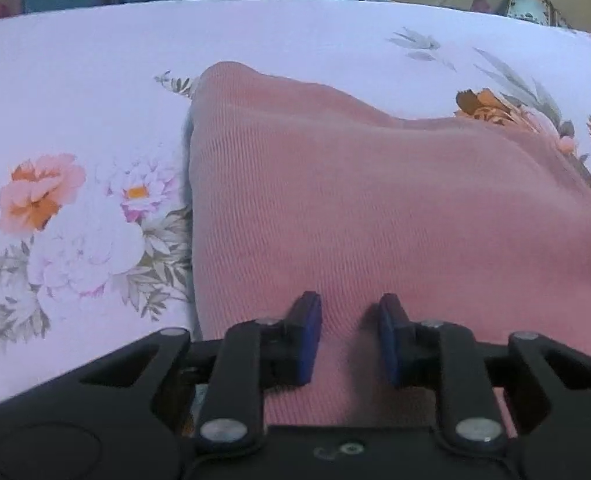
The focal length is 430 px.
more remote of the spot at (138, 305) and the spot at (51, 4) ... The spot at (51, 4)
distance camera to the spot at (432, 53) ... 37.9 centimetres
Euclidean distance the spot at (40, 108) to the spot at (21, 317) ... 16.5 centimetres
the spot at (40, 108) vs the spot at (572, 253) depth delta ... 6.5 centimetres
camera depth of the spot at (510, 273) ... 18.7 centimetres
